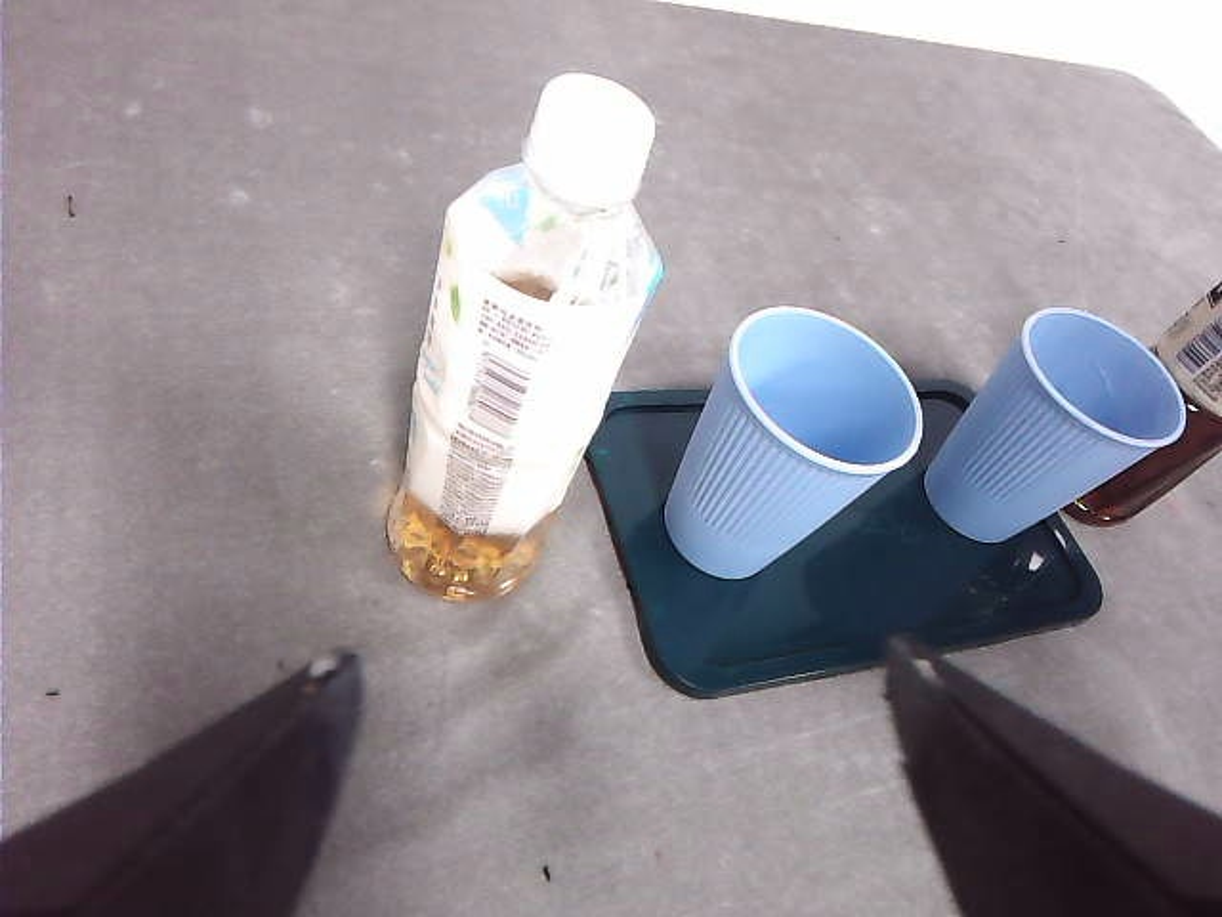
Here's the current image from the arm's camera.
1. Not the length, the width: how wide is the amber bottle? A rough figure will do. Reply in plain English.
Width-wise, the amber bottle comes in at 6 cm.
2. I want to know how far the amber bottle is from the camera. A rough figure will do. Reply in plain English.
From where the picture was taken, the amber bottle is about 25 cm away.
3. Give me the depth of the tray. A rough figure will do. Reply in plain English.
Judging by eye, the tray is 41 cm from the camera.
